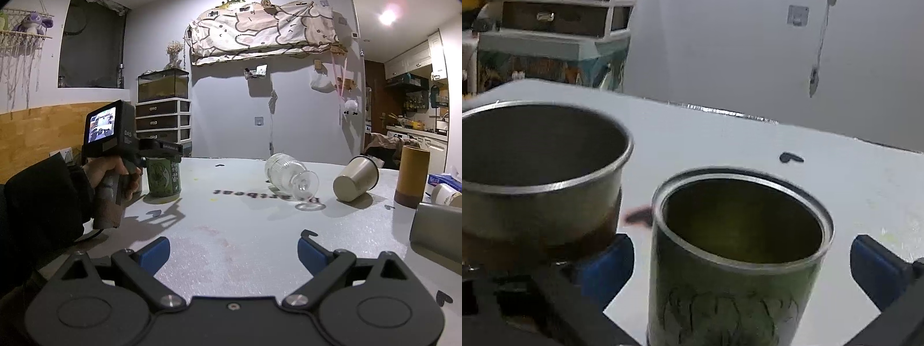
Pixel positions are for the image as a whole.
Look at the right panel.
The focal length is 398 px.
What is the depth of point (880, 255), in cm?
12.4
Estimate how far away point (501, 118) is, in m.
0.151
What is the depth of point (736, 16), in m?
1.058
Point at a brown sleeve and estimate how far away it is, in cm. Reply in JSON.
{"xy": [530, 251], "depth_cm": 11.5}
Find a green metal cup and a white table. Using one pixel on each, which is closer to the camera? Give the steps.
Green metal cup: at (738, 265), depth: about 12.8 cm
White table: at (902, 201), depth: about 37.1 cm
Compare the depths: 12.8 < 37.1
Answer: green metal cup
